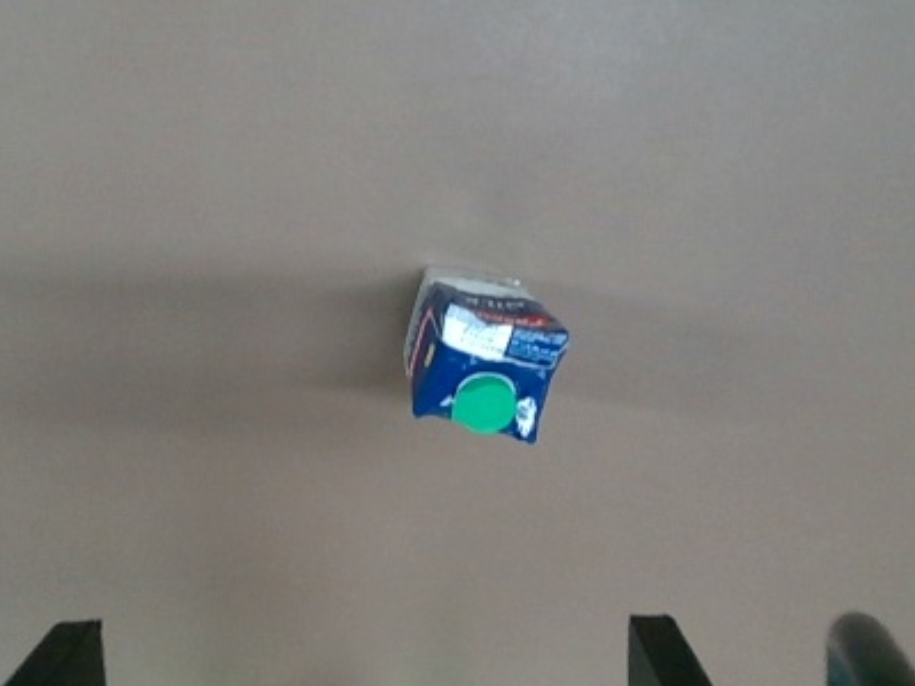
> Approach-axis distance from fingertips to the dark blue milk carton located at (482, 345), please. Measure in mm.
300
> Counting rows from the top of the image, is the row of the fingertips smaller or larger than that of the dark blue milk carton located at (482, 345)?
larger
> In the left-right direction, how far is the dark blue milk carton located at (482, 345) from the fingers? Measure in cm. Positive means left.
-4.3
